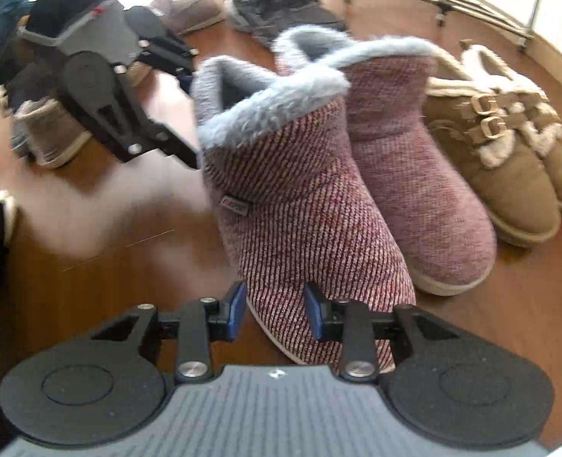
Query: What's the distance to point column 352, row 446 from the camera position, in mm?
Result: The camera sees point column 352, row 446 at a depth of 37 millimetres.
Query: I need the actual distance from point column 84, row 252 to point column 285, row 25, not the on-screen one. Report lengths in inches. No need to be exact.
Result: Going straight from point column 84, row 252 to point column 285, row 25 covers 16 inches.
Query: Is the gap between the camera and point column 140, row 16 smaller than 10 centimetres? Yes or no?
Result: No.
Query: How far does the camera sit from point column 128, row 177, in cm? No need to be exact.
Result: From the viewpoint of this photo, point column 128, row 177 is 27 centimetres away.
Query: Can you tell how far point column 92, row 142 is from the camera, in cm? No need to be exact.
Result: The distance from the camera to point column 92, row 142 is 31 centimetres.
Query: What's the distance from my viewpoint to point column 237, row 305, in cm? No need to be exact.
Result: The depth of point column 237, row 305 is 11 centimetres.
